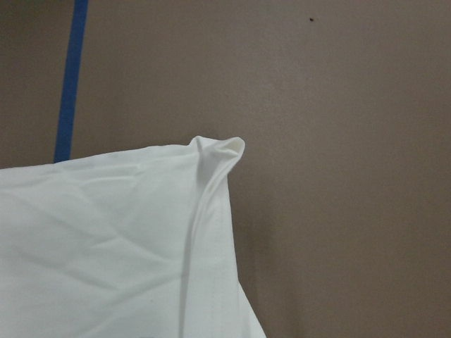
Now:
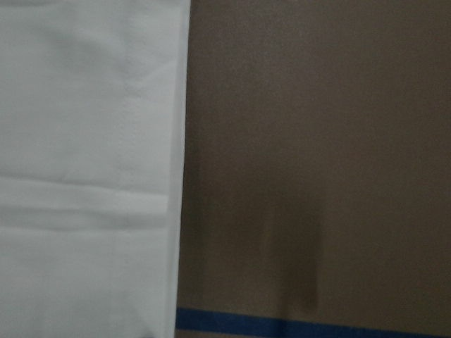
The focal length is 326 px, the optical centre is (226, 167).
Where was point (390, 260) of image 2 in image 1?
out of view
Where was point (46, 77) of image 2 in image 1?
[202, 323]
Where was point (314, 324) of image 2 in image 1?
out of view
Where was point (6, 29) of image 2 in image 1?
[170, 297]
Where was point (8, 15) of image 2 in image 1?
[169, 287]
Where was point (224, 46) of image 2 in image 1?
[310, 254]
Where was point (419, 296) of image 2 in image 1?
out of view
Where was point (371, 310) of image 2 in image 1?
out of view
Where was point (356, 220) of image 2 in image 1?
out of view
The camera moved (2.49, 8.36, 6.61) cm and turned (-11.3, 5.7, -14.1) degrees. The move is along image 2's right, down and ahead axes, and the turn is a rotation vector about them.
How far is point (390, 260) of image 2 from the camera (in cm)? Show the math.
Same point in image 1: out of view, so can't triangulate
Estimated depth ≈ 18.0 cm
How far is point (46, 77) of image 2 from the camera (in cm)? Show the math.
Same point in image 1: (202, 323)
Lens distortion: small
Without the rotation = (202, 323) rotated by (11.3, -5.7, 14.1) degrees = (144, 239)
Shift in y = 239 - 77 = 162 px
Pixels from centre = 239 - 167 = 72 px
Depth = (focal length * move down - pixels from centre * move ahead) / shift = (326 * 8.36 - 72 * 6.61) / 162 = (2725.36 - 475.92) / 162 = 2249.44 / 162 = 13.9 cm
